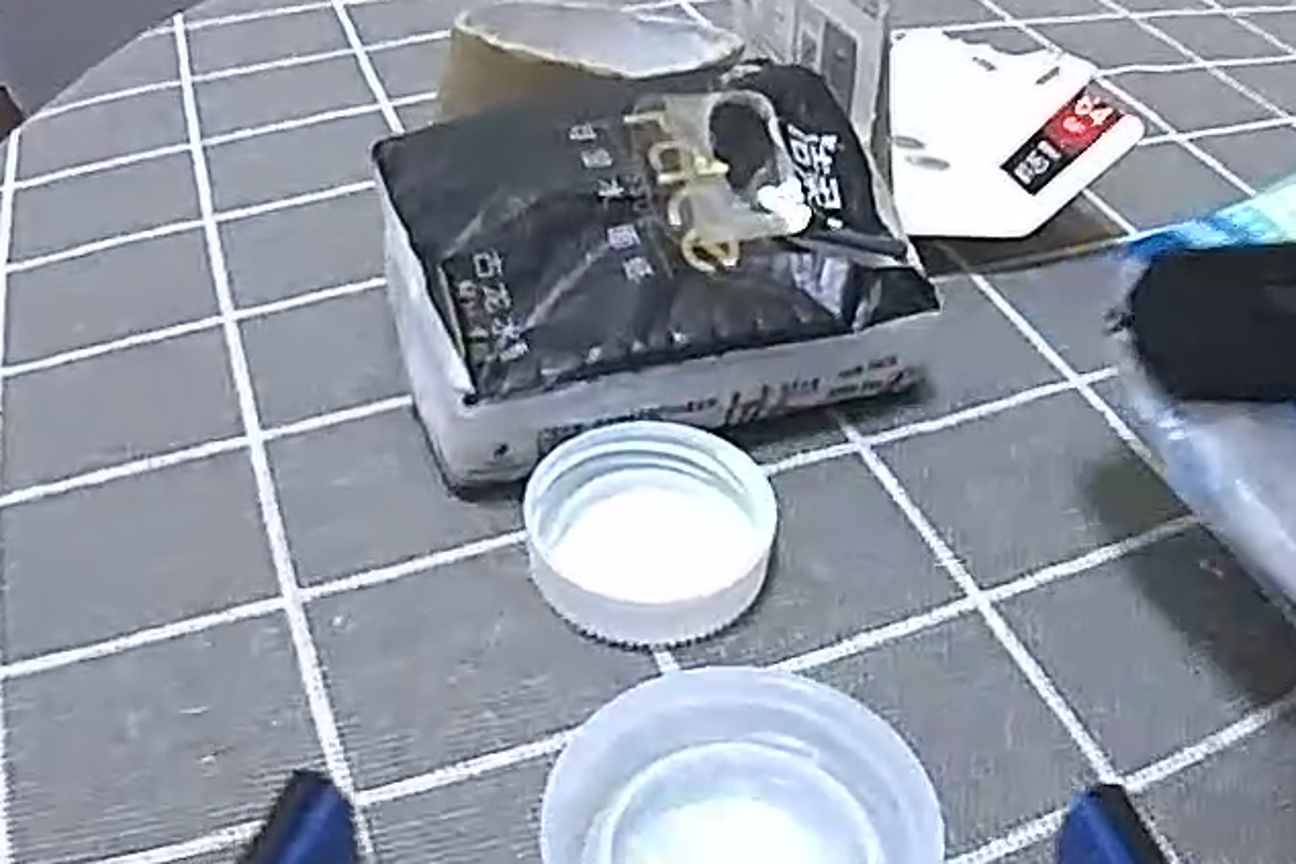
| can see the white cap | yes |
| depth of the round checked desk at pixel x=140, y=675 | 0.141m |
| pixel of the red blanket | not in the image |
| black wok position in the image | not in the image |
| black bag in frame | yes |
